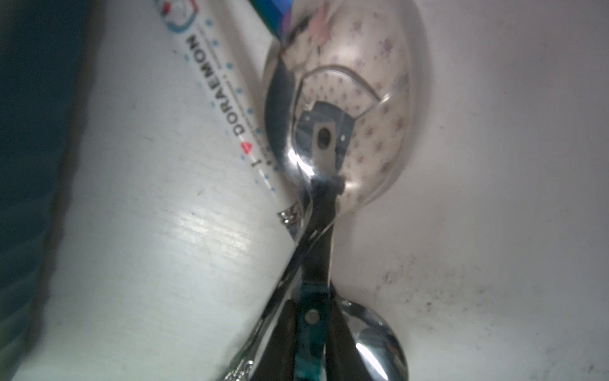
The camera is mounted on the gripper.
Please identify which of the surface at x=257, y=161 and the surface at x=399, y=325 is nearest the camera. The surface at x=257, y=161.
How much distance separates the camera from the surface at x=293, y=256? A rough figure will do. 8 cm.
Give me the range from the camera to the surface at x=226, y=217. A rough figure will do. 8 cm.
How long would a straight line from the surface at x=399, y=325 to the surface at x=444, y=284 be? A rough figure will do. 3 cm.
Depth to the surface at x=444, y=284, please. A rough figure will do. 9 cm.
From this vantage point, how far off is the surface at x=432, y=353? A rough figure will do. 10 cm.
